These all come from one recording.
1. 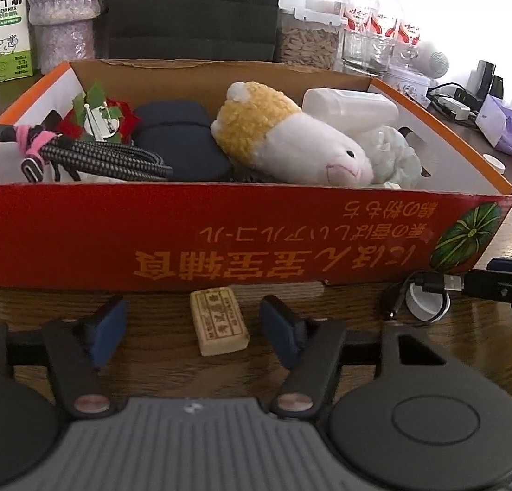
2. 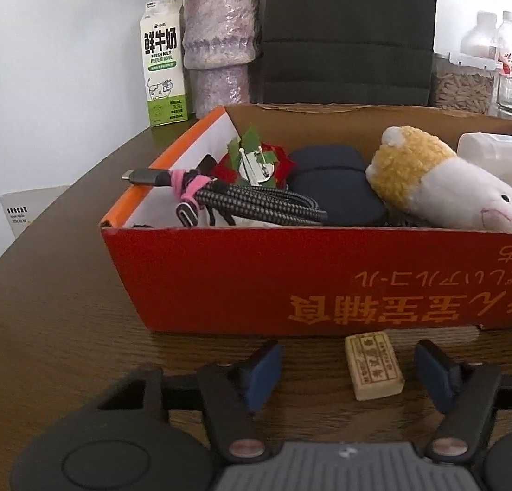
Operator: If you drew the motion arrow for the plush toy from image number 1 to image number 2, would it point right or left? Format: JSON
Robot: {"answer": "right"}
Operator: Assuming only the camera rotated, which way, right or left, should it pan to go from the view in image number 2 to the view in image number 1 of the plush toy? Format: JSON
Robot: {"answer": "right"}
